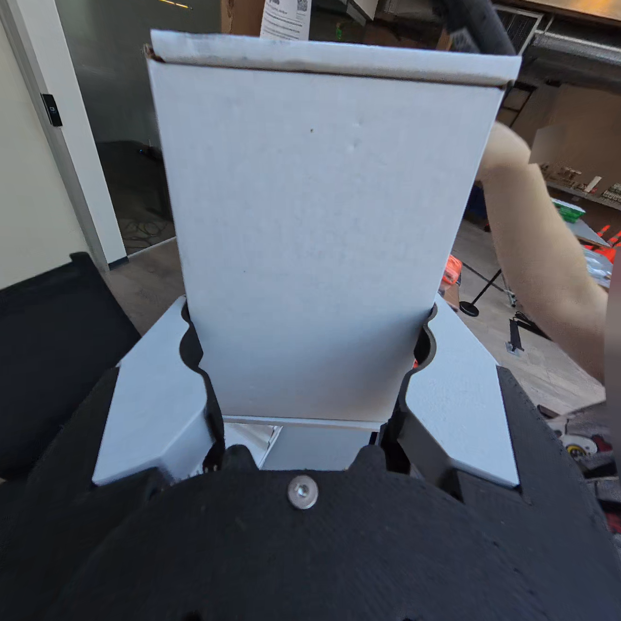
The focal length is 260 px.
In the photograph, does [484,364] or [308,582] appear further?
[484,364]

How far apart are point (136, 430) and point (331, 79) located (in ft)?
0.353

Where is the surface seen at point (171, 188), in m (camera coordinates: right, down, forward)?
(-0.046, -0.040, 0.086)

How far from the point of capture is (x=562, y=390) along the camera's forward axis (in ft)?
7.944

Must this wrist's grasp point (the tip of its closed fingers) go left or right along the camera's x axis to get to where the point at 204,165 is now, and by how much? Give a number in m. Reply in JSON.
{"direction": "left", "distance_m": 0.033}

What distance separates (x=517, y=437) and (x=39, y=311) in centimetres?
101.0

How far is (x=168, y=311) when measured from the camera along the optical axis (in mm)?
110

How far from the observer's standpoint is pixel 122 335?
2.934 feet

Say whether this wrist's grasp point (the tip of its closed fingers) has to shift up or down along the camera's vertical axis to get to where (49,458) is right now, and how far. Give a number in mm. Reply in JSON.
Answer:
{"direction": "down", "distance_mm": 48}

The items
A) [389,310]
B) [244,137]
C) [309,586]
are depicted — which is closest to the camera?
[309,586]

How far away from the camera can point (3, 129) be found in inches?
55.52

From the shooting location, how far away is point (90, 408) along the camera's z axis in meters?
0.071

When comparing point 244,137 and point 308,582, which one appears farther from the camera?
point 244,137

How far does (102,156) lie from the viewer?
1999 millimetres

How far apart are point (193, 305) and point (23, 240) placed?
2460 mm

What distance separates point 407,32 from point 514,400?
693.2 cm

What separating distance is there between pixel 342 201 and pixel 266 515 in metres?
0.087

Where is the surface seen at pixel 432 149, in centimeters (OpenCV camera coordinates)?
(3.9, -5.1, 8.2)

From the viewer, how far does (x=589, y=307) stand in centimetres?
39.6

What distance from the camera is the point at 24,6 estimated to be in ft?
4.061

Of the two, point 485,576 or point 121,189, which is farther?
point 121,189

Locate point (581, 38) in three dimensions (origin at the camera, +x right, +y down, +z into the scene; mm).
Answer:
(3791, -3800, 3642)

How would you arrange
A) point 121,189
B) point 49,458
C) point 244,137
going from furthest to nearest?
point 121,189, point 244,137, point 49,458

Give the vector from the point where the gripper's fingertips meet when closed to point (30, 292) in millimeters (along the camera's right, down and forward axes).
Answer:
(-722, -31, 521)

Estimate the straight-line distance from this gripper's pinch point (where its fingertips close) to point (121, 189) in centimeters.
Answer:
403.6

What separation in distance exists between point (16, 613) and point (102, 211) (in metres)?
2.566

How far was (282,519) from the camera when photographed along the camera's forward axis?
0.153ft
